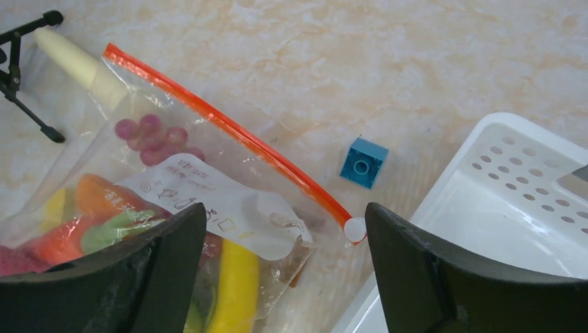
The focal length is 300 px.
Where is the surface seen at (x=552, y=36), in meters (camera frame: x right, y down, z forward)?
(0.267, -0.136, 0.306)

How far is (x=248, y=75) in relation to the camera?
0.340 m

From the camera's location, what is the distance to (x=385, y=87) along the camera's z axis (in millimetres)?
312

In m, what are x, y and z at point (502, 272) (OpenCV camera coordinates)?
(0.048, 0.024, 0.069)

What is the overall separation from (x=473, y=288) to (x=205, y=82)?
1.109 feet

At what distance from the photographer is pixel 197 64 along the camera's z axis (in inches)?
13.98

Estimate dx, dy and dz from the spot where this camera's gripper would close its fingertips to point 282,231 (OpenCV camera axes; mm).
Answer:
(-4, 24, 62)

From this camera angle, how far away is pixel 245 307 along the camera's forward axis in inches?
9.05

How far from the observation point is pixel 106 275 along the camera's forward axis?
0.068 meters

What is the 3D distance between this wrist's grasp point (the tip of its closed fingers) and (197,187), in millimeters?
84

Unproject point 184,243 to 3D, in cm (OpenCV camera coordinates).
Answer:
(-4.3, 2.9, 11.5)

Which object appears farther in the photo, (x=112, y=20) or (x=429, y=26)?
(x=112, y=20)

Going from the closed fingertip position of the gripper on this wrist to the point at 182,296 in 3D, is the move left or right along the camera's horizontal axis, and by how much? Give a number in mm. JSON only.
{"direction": "left", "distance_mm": 39}

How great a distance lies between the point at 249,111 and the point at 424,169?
7.34 inches

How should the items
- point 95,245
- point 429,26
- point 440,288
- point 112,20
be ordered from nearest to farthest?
point 440,288 < point 95,245 < point 429,26 < point 112,20

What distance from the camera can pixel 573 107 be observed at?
0.918ft

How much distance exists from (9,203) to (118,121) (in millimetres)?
168

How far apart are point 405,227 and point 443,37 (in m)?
0.296

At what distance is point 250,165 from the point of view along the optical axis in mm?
302

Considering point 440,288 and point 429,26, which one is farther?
point 429,26

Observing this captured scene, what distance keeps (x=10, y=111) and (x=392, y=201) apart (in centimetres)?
46.7

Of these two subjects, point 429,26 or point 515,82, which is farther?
point 429,26

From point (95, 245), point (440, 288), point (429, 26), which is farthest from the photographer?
point (429, 26)

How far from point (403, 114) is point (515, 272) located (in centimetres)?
25.0

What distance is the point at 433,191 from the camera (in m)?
0.194

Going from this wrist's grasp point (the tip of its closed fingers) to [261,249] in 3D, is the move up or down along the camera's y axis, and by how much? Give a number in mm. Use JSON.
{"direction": "down", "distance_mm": 37}

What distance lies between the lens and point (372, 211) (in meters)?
0.139
